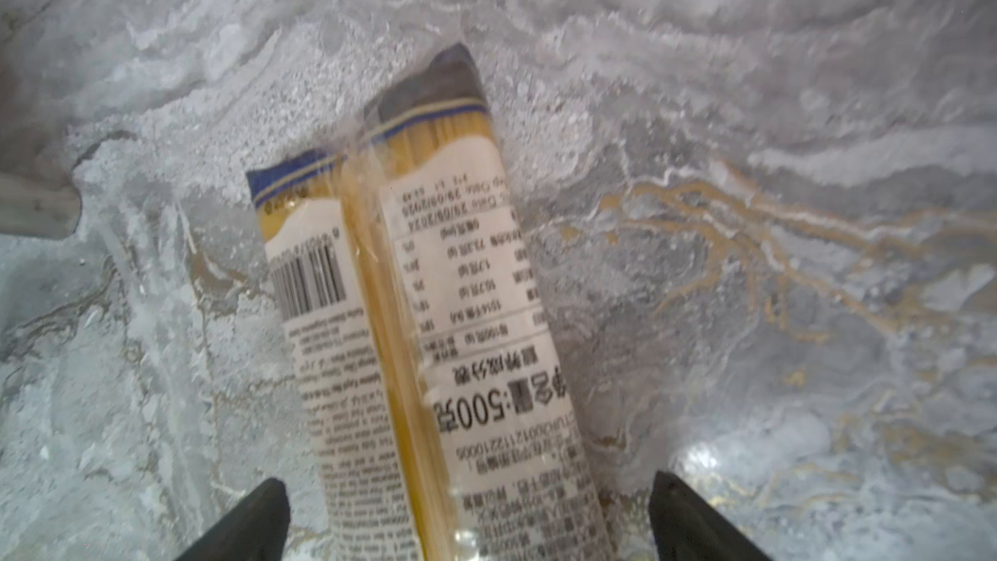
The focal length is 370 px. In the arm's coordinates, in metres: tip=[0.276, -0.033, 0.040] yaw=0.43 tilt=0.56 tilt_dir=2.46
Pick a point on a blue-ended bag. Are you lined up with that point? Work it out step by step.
Blue-ended bag: pixel (447, 334)
Going straight down, the gripper lands at: (465, 486)
Gap right in the image ≈ -0.004 m
Gap up in the image ≈ 0.038 m
Image right, in the arm's axes = (cos(yaw), sin(yaw)) = (cos(0.43), sin(0.43)) = (0.909, 0.417)
Image up, in the arm's axes = (-sin(yaw), cos(yaw)) = (-0.417, 0.909)
Move = gap right × image right + gap up × image up = -0.004 × (0.909, 0.417) + 0.038 × (-0.417, 0.909) = (-0.019, 0.033) m
Target = tip + move = (0.276, -0.033) + (-0.019, 0.033) = (0.257, 0.000) m
Distance to move = √((-0.019)² + 0.033²) = 0.038 m
Lined up (within 0.02 m)? 0.038 ≥ 0.02, so no
